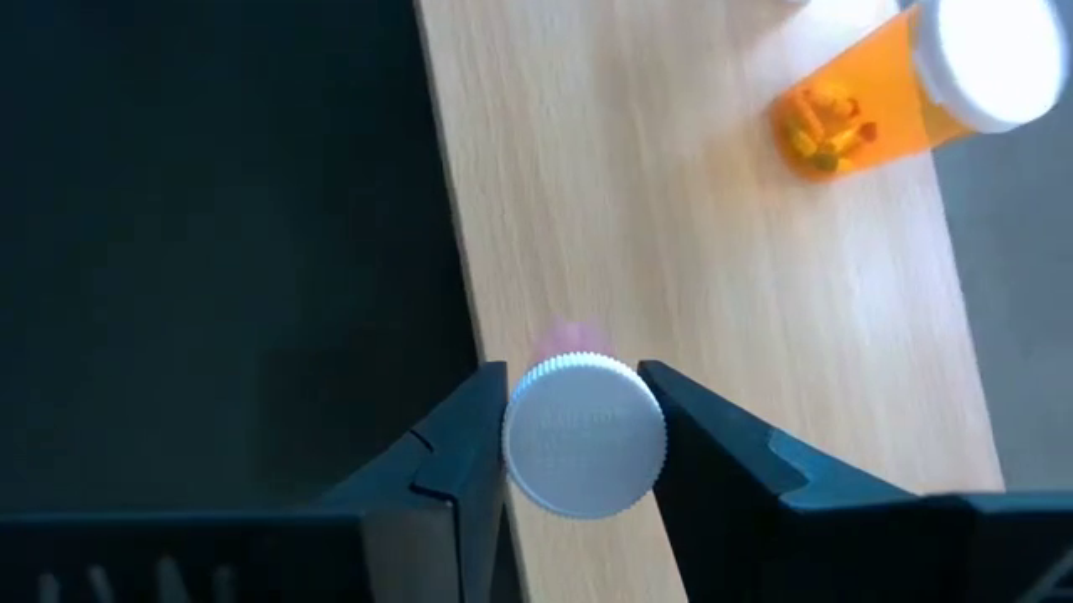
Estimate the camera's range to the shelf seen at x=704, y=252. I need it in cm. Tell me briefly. Roughly 19.2cm from the viewpoint.
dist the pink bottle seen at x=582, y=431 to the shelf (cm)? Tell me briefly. Close to 12.2cm.
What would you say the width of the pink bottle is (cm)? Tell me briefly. 2.7cm or so.
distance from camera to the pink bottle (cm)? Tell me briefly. Somewhere near 8.9cm.
